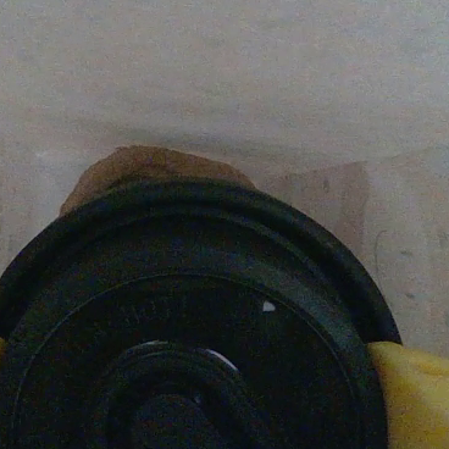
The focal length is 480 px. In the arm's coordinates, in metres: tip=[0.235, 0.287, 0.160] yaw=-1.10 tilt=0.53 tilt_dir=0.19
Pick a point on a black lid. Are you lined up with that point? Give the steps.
Black lid: pixel (186, 321)
Going straight down, the gripper lands at: (186, 364)
Error right in the image ≈ -0.003 m
Error up in the image ≈ 0.013 m
Image right, in the arm's axes = (cos(yaw), sin(yaw)) = (cos(-1.10), sin(-1.10)) = (0.454, -0.891)
Image up, in the arm's axes = (-sin(yaw), cos(yaw)) = (0.891, 0.454)
Move = error right × image right + error up × image up = -0.003 × (0.454, -0.891) + 0.013 × (0.891, 0.454) = (0.010, 0.009) m
Target = tip + move = (0.235, 0.287) + (0.010, 0.009) = (0.245, 0.296) m
Length of the move = √(0.010² + 0.009²) = 0.013 m
Lined up (within 0.02 m)? 0.013 < 0.02, so yes
